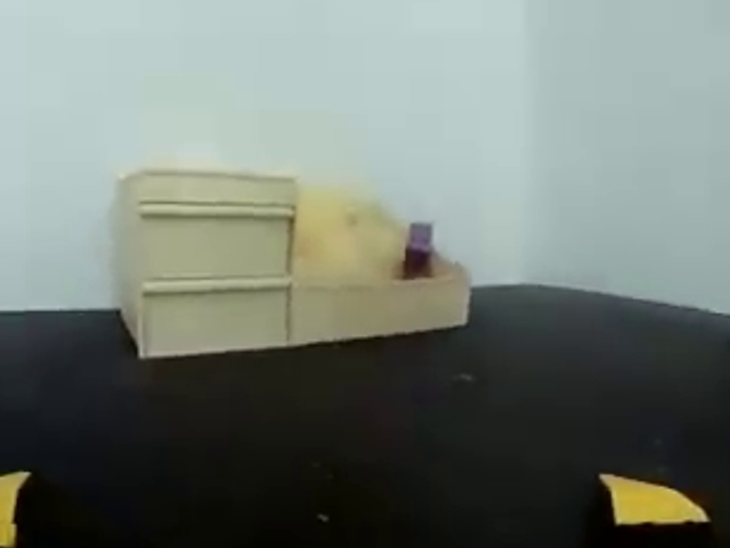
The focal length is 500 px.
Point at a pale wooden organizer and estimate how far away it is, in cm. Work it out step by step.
Position in the image: (205, 243)
Opposite edges: (284, 177), (297, 343)
Size in the image = sqrt((297 - 284)**2 + (343 - 177)**2) = 167 px
True size ~ 14.3 cm
Distance from the camera = focal length * true size / size in the image = 500 * 14.3 / 167 = 42.8 cm
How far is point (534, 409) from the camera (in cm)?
28.9
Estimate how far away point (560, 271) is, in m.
0.834
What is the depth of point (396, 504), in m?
0.191
